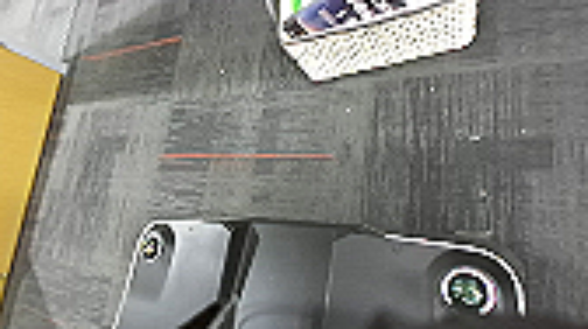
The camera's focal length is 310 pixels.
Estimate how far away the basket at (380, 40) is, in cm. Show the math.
Actual size ≈ 40.9 cm
Endpoints: (281, 40), (470, 40)
Size in pixels = 470 − 281 = 189 px
Depth = focal length × actual size ÷ size in pixels = 310 × 40.9 ÷ 189 = 67.1 cm
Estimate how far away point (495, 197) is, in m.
0.60
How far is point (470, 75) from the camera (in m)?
0.67
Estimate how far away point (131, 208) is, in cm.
105.9
